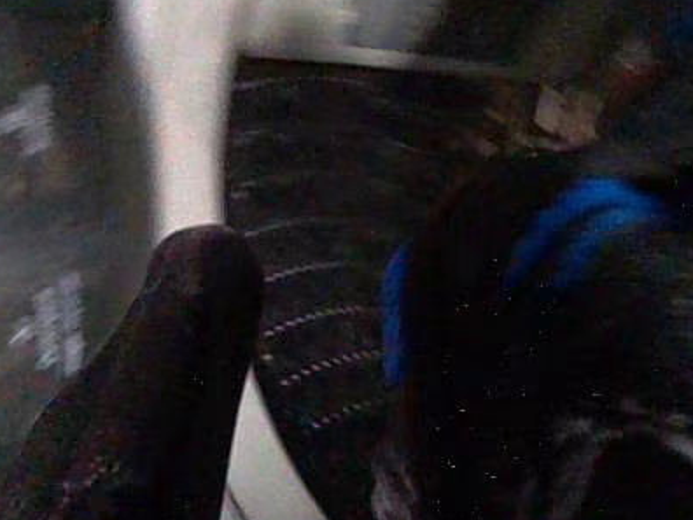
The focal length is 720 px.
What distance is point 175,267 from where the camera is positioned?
84 mm

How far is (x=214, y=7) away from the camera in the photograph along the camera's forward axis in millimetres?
298

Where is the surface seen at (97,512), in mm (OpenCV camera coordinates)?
(-20, 20, 58)

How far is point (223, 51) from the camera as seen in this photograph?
0.313 meters

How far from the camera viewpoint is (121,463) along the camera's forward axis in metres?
0.061

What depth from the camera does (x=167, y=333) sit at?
0.074 m

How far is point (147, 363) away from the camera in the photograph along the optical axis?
0.229 ft

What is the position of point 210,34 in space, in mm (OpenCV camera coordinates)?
(-59, -98, 301)

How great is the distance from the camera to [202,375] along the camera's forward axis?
7.3 cm

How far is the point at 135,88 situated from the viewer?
272 mm

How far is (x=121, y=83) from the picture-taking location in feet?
0.874

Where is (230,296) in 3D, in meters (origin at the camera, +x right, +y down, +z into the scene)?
(-0.014, 0.004, 0.084)
